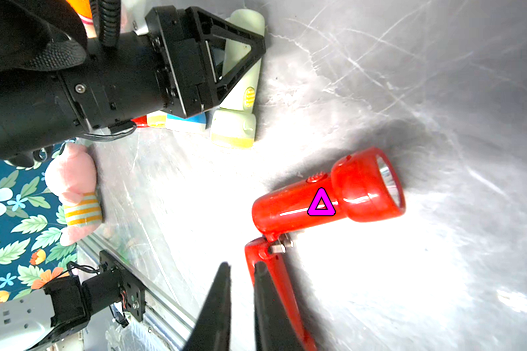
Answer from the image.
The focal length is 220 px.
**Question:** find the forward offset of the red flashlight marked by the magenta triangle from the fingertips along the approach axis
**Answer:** ~70 mm

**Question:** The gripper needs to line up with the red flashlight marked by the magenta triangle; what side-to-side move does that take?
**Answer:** 63 mm to the right

